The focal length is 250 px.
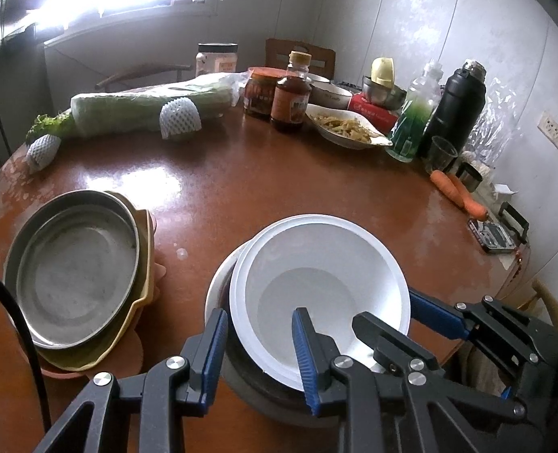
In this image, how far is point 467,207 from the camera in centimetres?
39.2

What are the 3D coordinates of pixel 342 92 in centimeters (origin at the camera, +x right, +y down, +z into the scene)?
(17.8, -37.3, 59.8)

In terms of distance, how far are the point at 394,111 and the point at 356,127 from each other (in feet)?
0.411

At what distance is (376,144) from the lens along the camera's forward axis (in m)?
0.417

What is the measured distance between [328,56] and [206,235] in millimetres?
1387

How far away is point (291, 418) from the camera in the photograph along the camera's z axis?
104 mm

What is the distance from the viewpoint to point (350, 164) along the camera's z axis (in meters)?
0.397

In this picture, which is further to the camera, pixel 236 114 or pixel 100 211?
pixel 236 114

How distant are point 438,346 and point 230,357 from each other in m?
0.216

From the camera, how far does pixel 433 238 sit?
1.037ft

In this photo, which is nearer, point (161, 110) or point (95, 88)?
point (161, 110)

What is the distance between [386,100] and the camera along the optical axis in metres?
0.478

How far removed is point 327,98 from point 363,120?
109 mm

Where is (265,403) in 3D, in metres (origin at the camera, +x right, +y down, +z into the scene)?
(-0.006, 0.094, 0.108)

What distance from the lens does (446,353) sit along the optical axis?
0.192 metres

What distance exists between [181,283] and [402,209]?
317mm

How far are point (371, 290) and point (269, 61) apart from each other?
129.8cm

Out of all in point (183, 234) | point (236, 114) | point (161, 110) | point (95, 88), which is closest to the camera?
point (183, 234)

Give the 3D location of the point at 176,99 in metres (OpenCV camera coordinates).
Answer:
(-0.145, -0.190, 0.308)

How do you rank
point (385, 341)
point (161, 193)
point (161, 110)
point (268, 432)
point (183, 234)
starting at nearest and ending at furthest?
point (385, 341) < point (268, 432) < point (183, 234) < point (161, 193) < point (161, 110)

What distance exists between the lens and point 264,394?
0.111 m

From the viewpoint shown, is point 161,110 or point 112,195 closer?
point 112,195

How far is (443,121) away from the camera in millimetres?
433
